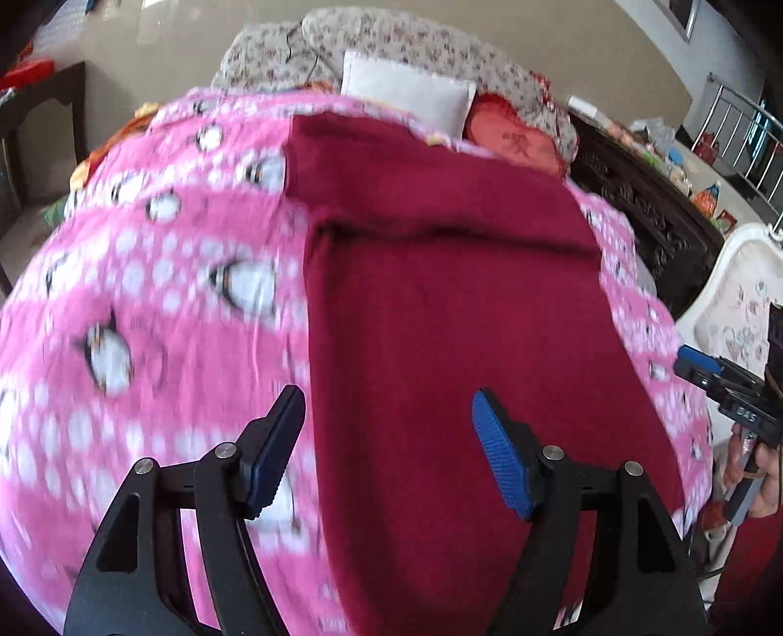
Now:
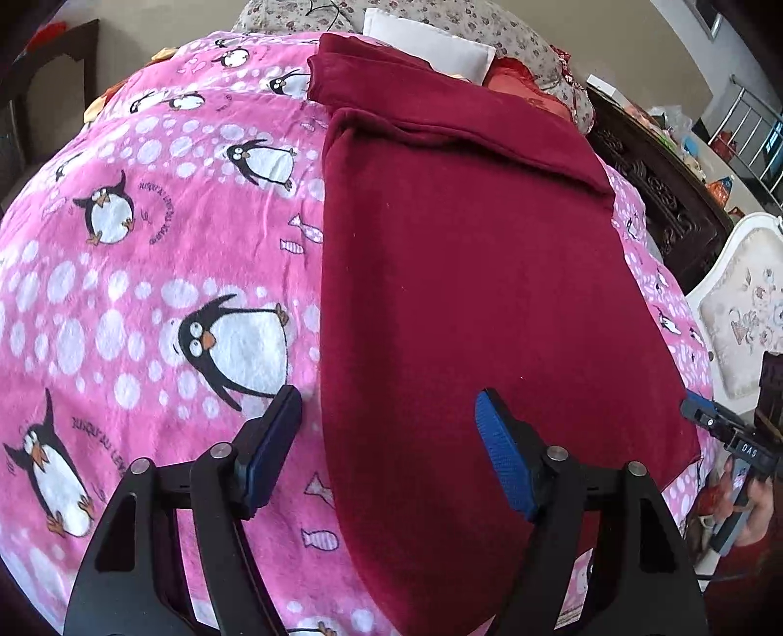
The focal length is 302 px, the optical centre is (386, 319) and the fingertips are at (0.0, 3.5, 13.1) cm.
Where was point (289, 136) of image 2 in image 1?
[269, 246]
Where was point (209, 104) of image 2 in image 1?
[185, 212]
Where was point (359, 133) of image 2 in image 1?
[338, 236]
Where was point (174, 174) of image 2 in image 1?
[161, 309]
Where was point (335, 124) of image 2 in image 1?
[313, 231]
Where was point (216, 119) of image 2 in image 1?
[194, 232]
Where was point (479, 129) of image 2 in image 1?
[461, 213]
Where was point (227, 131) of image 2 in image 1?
[206, 249]
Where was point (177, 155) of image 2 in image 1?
[161, 285]
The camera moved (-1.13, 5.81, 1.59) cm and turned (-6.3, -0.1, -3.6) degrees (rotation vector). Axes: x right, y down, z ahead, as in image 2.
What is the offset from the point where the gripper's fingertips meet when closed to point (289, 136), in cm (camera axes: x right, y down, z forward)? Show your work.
Same point in image 1: (269, 246)
Lens distortion: too large to triangulate
Estimated depth: about 19.7 cm
Right of the camera: about -7.6 cm
Down from the camera: about -14.4 cm
From the fingertips = (right, down, depth) - fingertips = (-7.6, -14.4, 19.7) - (0.0, 3.5, 13.1) = (-7.6, -17.9, 6.6) cm
Between the fingers? no
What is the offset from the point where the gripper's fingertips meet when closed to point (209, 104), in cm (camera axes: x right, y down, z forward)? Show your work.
Same point in image 1: (185, 212)
Lens distortion: too large to triangulate
Estimated depth: about 17.1 cm
Right of the camera: about -14.8 cm
Down from the camera: about -18.0 cm
From the fingertips = (right, down, depth) - fingertips = (-14.8, -18.0, 17.1) - (0.0, 3.5, 13.1) = (-14.8, -21.5, 4.0) cm
Between the fingers? no
